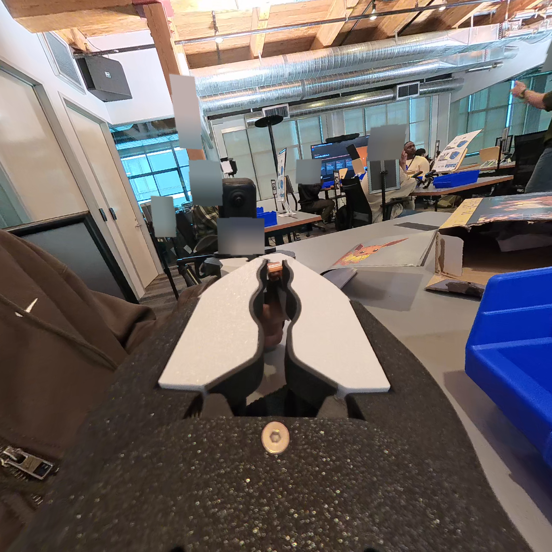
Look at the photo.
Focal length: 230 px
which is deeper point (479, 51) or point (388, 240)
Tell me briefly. Point (479, 51) is the more distant one.
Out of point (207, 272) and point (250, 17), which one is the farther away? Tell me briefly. The farther one is point (250, 17).
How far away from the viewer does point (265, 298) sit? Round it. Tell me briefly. I'd say 0.22 metres.
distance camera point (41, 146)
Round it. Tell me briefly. Depth: 2.19 metres.
